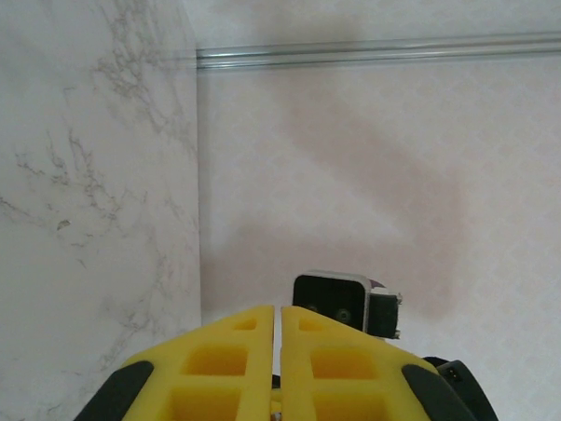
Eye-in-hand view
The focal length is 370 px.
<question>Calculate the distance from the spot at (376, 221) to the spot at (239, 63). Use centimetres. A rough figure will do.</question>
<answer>41 centimeters</answer>
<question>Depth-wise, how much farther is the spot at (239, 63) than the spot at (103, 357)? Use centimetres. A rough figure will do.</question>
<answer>46 centimeters</answer>
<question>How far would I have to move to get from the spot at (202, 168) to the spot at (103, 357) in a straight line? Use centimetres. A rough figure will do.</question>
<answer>49 centimeters</answer>
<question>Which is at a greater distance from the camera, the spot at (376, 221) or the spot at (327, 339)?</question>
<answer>the spot at (376, 221)</answer>
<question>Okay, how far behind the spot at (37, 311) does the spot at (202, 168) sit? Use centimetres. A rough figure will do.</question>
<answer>52 centimeters</answer>
